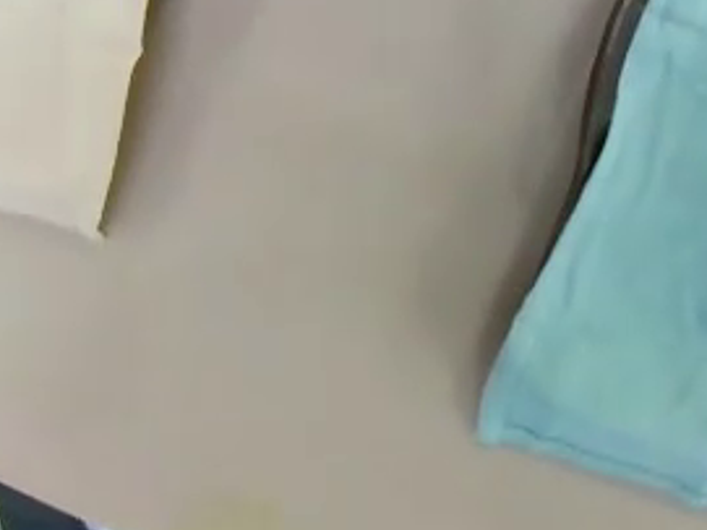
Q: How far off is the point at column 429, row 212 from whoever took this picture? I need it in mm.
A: Maybe 367 mm.
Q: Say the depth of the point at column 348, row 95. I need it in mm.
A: Somewhere near 360 mm.
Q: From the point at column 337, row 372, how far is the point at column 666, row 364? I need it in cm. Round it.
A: Close to 13 cm.
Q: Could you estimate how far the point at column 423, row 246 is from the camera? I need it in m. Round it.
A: Approximately 0.37 m.
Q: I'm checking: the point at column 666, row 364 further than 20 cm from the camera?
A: yes
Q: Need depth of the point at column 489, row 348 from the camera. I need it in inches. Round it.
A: I'd estimate 15 in.
